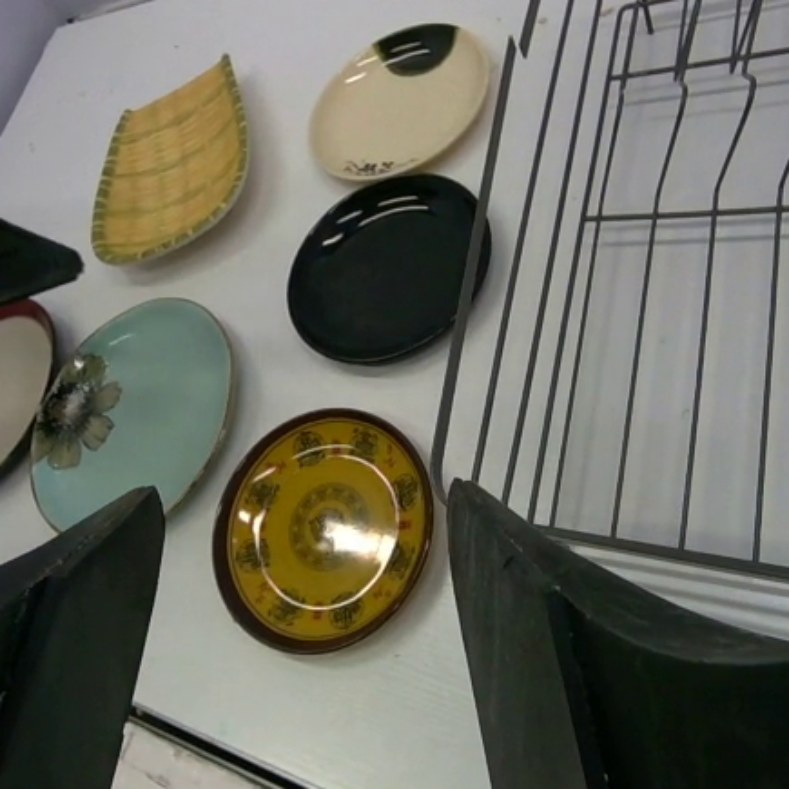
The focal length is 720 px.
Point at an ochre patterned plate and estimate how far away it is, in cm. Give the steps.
Position in the image: (323, 516)
Endpoints: (323, 410), (323, 652)
Span in the image = 652 - 410 = 242 px
True span ~ 15.0 cm
Depth = focal length * true span / span in the image = 720 * 15.0 / 242 = 44.6 cm
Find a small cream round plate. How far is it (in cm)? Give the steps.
Position in the image: (409, 95)
Endpoints: (321, 164), (478, 42)
Span in the image = sqrt((478 - 321)**2 + (164 - 42)**2) = 199 px
True span ~ 15.0 cm
Depth = focal length * true span / span in the image = 720 * 15.0 / 199 = 54.3 cm
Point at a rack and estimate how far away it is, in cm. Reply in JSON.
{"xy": [686, 392], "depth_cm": 37.6}
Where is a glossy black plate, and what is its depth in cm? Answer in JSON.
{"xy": [376, 274], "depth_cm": 50.5}
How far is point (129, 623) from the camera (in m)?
0.121
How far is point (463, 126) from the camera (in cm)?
51.9
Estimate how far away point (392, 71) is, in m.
0.584
